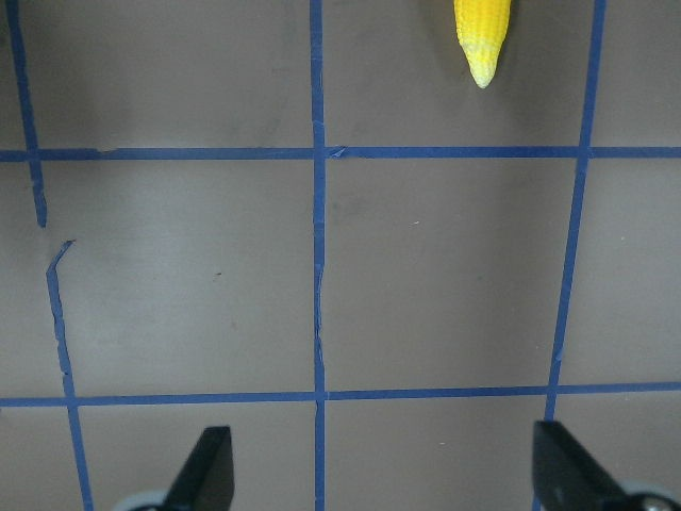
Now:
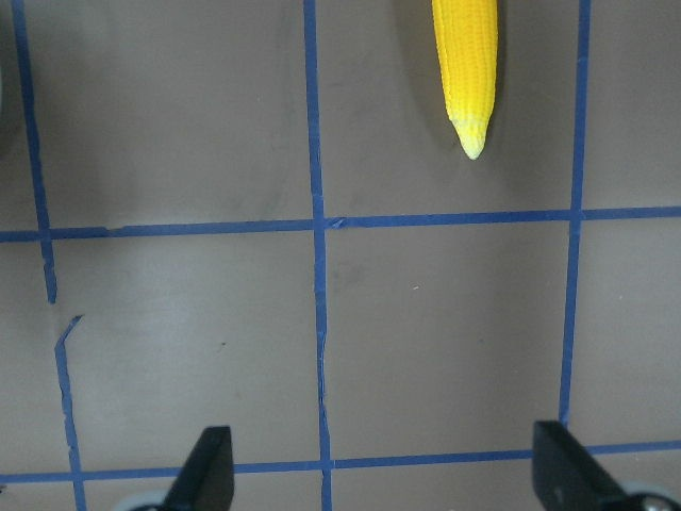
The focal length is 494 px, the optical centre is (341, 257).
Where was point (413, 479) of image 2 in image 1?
[405, 413]
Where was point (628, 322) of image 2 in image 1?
[627, 264]
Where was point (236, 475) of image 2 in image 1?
[231, 404]
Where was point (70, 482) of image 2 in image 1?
[64, 407]
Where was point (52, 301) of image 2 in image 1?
[43, 225]
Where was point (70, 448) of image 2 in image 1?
[64, 374]
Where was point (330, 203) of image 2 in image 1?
[331, 132]
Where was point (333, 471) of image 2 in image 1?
[327, 402]
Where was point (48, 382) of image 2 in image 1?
[40, 308]
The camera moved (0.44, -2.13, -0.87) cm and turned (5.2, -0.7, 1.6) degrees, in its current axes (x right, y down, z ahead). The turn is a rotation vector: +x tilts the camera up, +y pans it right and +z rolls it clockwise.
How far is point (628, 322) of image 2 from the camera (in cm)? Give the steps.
Match in image 1: (627, 264)
Lens distortion: small
With the camera's turn undone = (627, 264) rotated by (-5.2, 0.7, -1.6) degrees = (637, 301)
Shift in y = 301 - 322 = -21 px
Pixels from centre = 301 - 257 = 44 px
Depth = (focal length * move down - pixels from centre * move ahead) / shift = (494 * (-2.13) - 44 * (-0.87)) / (-21) = (-1052.22 - (-38.28)) / (-21) = -1013.94 / (-21) = 48.3 cm
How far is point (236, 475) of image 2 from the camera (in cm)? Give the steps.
Match in image 1: (231, 404)
Lens distortion: small
With the camera's turn undone = (231, 404) rotated by (-5.2, 0.7, -1.6) degrees = (239, 457)
Shift in y = 457 - 475 = -18 px
Pixels from centre = 457 - 257 = 200 px
Depth = (focal length * move down - pixels from centre * move ahead) / shift = (494 * (-2.13) - 200 * (-0.87)) / (-18) = (-1052.22 - (-174)) / (-18) = -878.22 / (-18) = 48.8 cm
